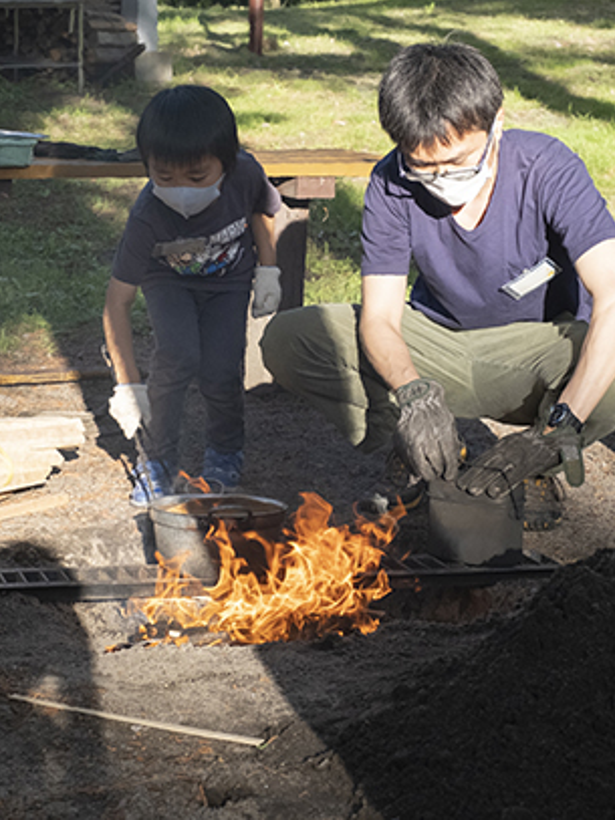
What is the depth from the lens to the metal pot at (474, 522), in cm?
356.4
